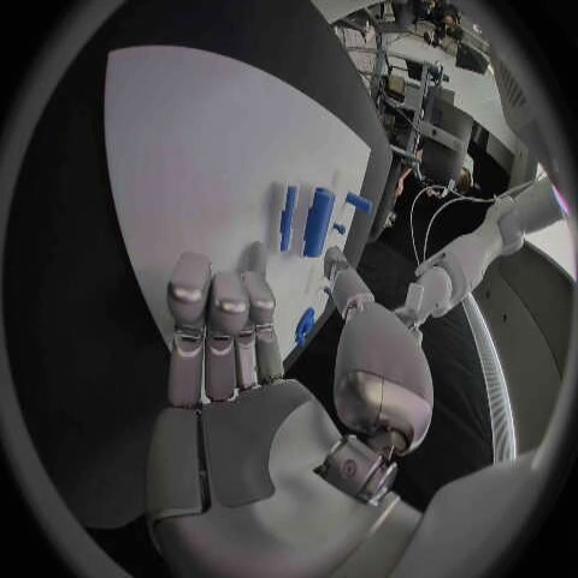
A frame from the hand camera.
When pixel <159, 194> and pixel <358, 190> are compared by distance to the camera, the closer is pixel <159, 194>.
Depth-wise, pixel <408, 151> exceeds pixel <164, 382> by 65.6 centimetres.
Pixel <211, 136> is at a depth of 7.3 centimetres.
